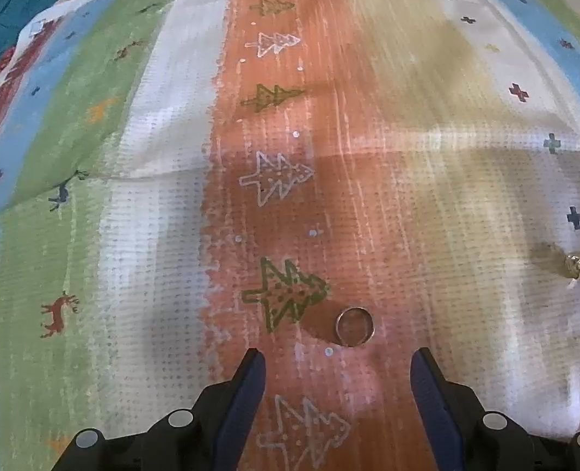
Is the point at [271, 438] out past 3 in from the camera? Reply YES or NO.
YES
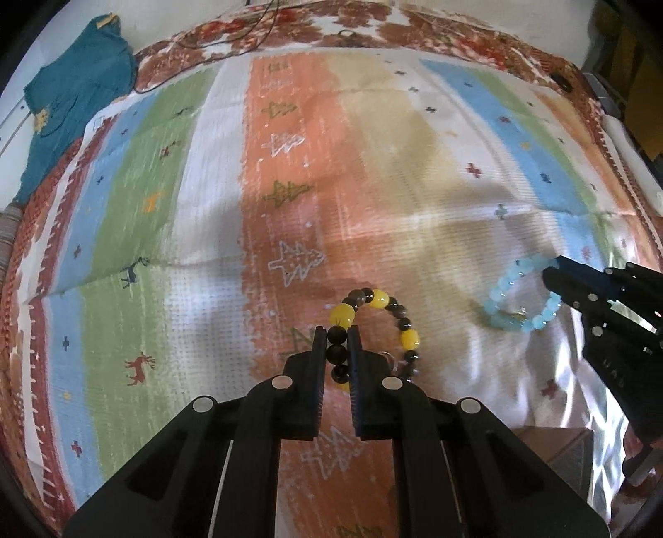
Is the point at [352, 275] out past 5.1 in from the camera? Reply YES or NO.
YES
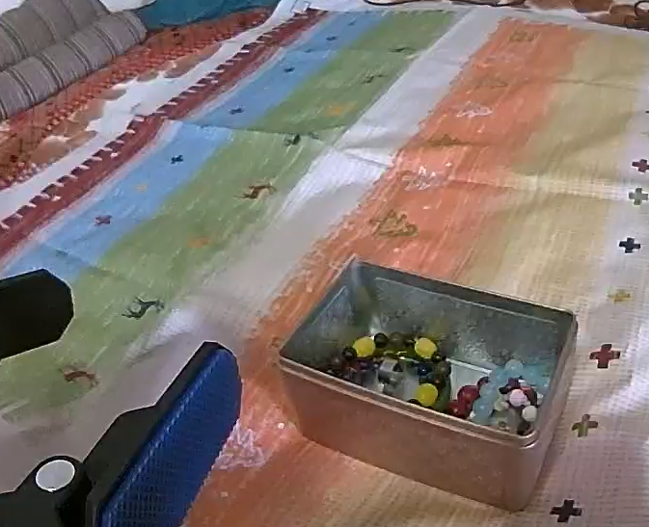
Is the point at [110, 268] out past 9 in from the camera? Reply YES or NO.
YES
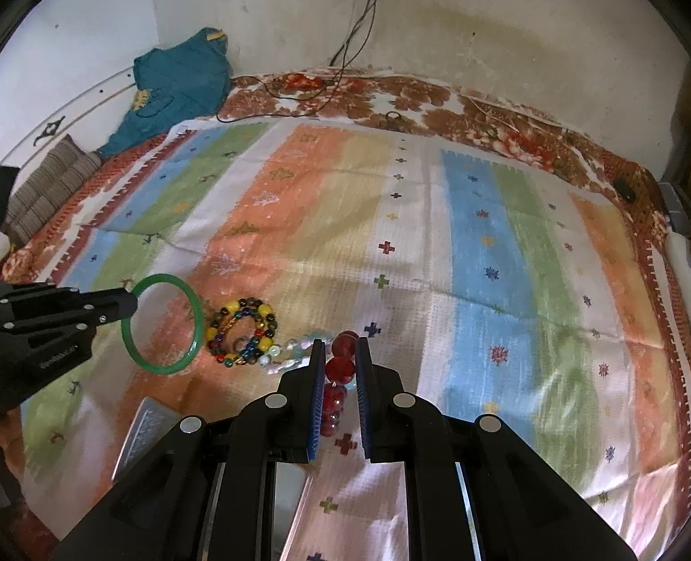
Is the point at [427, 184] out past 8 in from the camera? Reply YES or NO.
YES
